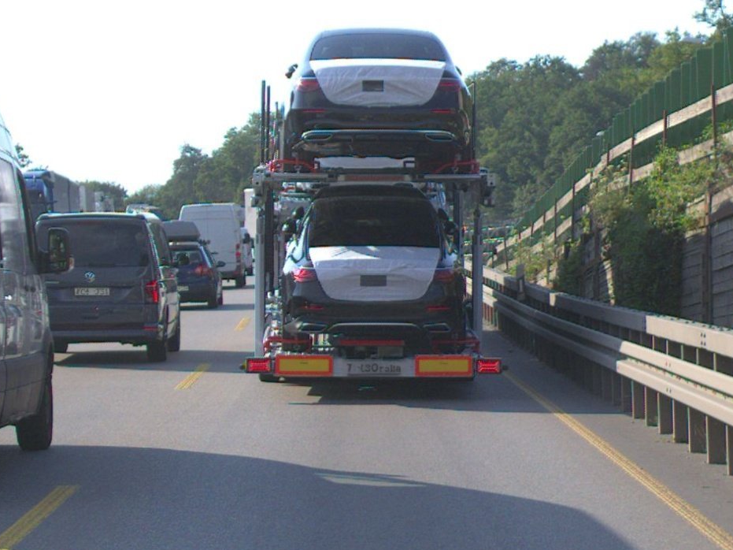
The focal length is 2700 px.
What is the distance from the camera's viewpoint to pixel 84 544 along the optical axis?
1376cm

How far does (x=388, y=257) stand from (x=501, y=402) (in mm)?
1776

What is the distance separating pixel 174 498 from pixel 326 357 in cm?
986

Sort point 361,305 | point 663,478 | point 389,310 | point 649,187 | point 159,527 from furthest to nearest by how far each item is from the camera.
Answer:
1. point 649,187
2. point 389,310
3. point 361,305
4. point 663,478
5. point 159,527

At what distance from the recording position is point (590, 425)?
22774 mm

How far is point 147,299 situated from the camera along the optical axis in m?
34.7

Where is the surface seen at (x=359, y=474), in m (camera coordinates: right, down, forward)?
(-0.05, 1.32, 18.00)

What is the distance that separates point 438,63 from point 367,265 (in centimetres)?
205

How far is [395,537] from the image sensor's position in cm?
1410

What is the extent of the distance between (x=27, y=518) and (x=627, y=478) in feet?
13.9

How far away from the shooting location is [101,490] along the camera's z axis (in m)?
16.8

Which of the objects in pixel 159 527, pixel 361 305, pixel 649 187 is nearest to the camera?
pixel 159 527

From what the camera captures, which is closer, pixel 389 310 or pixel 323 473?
pixel 323 473

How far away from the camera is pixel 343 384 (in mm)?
28593

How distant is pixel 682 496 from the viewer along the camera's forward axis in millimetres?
16337

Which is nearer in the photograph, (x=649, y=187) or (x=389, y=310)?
(x=389, y=310)

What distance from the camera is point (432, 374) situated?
85.7 feet

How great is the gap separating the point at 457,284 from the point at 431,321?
1.58 feet

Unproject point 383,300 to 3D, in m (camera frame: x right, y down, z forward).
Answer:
(0.16, 0.25, 25.85)

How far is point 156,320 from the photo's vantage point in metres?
34.6

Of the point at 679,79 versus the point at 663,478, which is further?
the point at 679,79

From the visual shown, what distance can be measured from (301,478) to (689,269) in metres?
12.4

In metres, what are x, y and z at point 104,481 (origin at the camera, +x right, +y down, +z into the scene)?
(-1.70, 1.34, 17.59)
